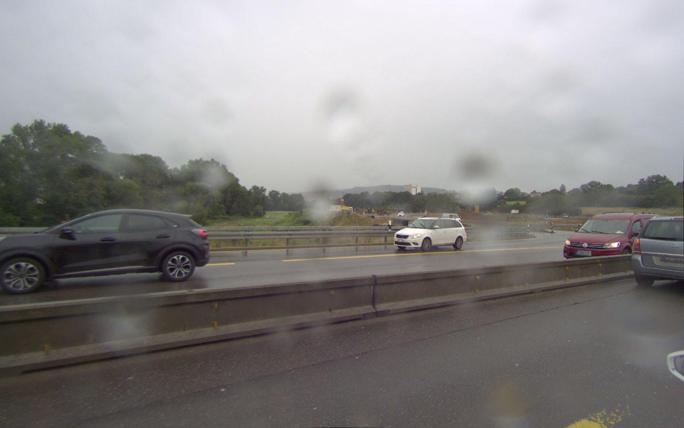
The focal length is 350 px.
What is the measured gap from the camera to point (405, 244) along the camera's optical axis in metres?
17.1

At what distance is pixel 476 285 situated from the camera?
6.33m

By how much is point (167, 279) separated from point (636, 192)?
33.7 ft

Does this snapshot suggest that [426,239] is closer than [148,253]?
No

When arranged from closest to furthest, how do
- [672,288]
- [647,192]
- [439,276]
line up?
[439,276] < [672,288] < [647,192]

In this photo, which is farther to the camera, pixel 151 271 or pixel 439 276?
pixel 151 271

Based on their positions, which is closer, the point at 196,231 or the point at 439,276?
the point at 439,276

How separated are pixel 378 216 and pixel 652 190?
60.6 meters

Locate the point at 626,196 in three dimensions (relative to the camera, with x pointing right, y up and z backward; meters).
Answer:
(6.15, 0.42, -7.67)

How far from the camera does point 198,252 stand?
313 inches

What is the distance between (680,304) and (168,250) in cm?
1034

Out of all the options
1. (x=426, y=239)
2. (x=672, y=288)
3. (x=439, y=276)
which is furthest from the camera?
(x=426, y=239)

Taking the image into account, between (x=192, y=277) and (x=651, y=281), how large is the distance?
9615mm

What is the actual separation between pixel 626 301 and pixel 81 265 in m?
11.1

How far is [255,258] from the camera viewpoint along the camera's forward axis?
1592cm

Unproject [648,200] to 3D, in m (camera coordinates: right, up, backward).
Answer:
(6.30, 0.31, -7.28)

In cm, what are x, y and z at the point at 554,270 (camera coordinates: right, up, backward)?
(471, -116, -787)

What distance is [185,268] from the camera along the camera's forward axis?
7.94m

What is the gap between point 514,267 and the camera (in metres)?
6.94

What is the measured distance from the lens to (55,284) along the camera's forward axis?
21.5 feet

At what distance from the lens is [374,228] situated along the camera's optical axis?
19.4 metres

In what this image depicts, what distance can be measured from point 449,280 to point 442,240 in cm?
1094

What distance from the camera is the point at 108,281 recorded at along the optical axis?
7284 mm
